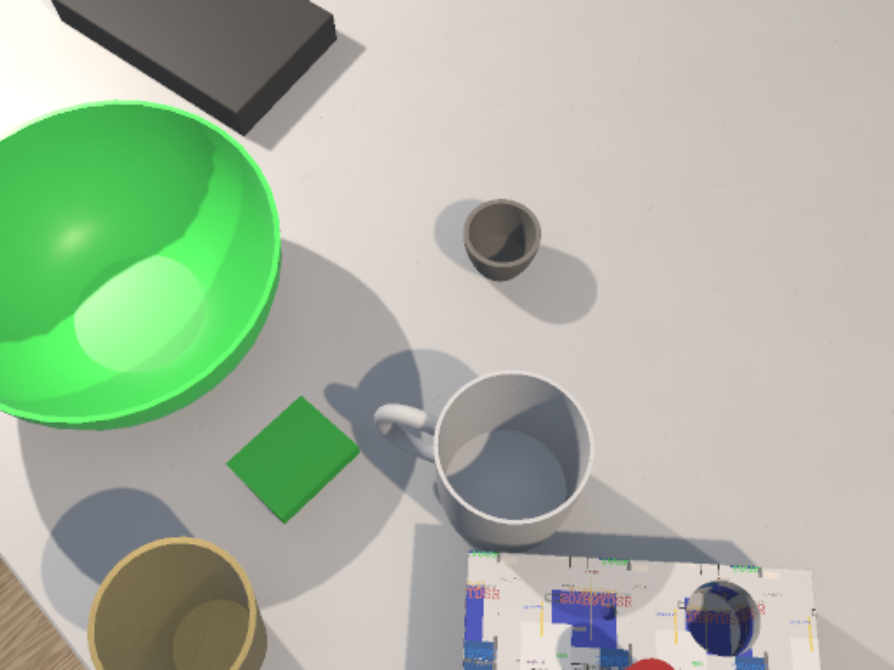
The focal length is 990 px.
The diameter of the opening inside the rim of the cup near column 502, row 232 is 1.6 inches.
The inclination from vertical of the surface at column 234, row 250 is 45 degrees.
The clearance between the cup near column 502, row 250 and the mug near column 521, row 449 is 3.5 inches.
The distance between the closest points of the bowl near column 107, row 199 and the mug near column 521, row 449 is 3.0 inches.
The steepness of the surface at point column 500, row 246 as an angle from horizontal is 0 degrees.
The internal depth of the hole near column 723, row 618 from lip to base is 1.5 inches.
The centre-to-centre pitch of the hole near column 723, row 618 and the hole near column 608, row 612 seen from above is 2.2 inches.
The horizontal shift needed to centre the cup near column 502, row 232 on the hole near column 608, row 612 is 9.1 inches.
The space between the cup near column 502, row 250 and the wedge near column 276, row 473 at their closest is 5.1 inches.
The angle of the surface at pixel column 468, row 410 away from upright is 1 degree.
